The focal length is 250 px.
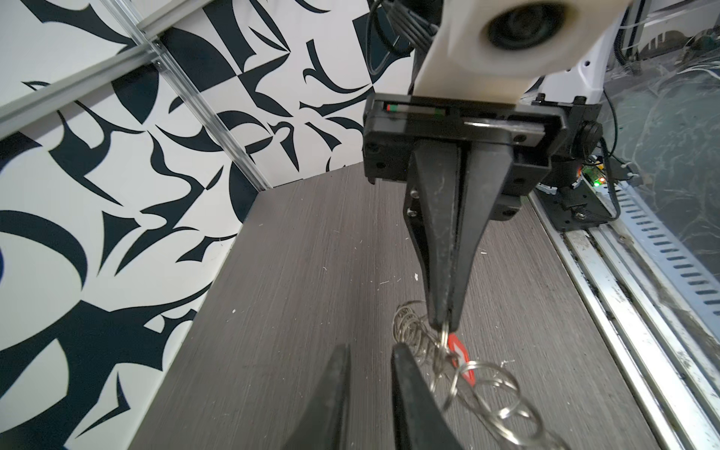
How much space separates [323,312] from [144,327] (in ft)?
1.221

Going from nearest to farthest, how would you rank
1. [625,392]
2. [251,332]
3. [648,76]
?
1. [625,392]
2. [251,332]
3. [648,76]

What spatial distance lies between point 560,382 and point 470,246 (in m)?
0.287

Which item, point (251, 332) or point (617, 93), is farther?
point (617, 93)

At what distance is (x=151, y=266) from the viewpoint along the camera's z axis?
533 mm

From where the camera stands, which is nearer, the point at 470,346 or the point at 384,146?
the point at 384,146

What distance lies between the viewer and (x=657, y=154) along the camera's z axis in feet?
1.330

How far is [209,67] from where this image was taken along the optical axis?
2.114 ft

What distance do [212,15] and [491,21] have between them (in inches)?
29.20

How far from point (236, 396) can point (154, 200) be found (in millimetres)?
439

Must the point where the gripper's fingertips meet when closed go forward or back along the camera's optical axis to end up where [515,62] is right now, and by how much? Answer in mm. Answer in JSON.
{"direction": "back", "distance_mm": 22}

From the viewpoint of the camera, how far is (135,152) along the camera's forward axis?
0.548 meters

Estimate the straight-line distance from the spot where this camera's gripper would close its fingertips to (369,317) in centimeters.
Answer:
33.2

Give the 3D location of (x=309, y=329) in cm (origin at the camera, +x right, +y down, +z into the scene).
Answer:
(-10.3, 18.5, 43.4)

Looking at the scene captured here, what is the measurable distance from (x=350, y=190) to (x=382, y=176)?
49.9cm

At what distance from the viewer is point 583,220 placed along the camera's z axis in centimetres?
37.4

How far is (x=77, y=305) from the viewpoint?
0.421m

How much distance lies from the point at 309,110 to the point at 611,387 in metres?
0.756

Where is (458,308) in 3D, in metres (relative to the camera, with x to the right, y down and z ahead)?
(0.038, 0.037, 0.108)

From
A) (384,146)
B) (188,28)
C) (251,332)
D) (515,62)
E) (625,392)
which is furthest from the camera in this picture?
(188,28)

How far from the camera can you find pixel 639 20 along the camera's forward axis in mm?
515

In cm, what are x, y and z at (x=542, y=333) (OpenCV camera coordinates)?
(21.6, 13.8, 31.3)

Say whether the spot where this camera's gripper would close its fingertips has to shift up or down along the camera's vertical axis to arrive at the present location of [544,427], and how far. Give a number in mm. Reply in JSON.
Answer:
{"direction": "down", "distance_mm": 149}

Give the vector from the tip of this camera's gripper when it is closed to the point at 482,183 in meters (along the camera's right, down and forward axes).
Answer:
(0.052, -0.064, 0.021)

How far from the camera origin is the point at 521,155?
13.8 cm

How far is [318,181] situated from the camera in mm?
742
